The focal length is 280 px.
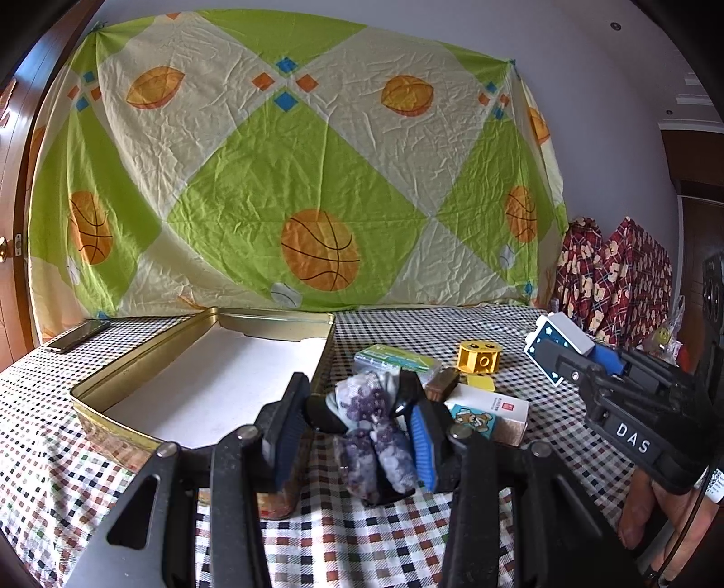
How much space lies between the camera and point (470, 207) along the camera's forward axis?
1.897ft

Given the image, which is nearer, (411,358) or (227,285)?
(411,358)

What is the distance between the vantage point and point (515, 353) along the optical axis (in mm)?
382

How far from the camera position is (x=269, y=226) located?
1.559 ft

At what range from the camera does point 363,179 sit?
0.500 meters

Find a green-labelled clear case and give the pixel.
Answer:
[398, 362]

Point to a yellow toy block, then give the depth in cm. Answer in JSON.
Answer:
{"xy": [480, 358], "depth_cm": 32.3}

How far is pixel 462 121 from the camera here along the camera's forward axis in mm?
523

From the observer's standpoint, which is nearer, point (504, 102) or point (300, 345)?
point (300, 345)

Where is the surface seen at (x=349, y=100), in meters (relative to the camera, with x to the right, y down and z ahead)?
(-0.009, -0.425, 0.448)

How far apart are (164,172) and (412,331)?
55.3cm

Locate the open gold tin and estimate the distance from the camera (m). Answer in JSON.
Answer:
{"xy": [136, 362], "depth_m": 0.219}

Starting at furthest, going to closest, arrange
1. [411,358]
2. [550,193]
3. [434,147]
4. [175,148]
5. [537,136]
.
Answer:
[550,193] → [537,136] → [434,147] → [175,148] → [411,358]

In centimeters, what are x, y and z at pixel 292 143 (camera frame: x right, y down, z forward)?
(-11.6, -31.0, 44.3)

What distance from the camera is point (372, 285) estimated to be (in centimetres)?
56.1

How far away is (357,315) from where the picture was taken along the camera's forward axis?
559mm

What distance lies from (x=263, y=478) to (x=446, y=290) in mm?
606

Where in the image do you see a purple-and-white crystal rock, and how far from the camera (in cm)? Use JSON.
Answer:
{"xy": [378, 434], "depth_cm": 9.4}

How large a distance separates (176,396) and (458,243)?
1.976 feet

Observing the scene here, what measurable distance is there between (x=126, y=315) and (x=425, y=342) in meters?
0.580

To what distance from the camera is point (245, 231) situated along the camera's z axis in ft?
1.527

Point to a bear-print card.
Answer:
(473,421)

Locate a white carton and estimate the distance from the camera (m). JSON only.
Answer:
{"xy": [495, 409], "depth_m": 0.203}
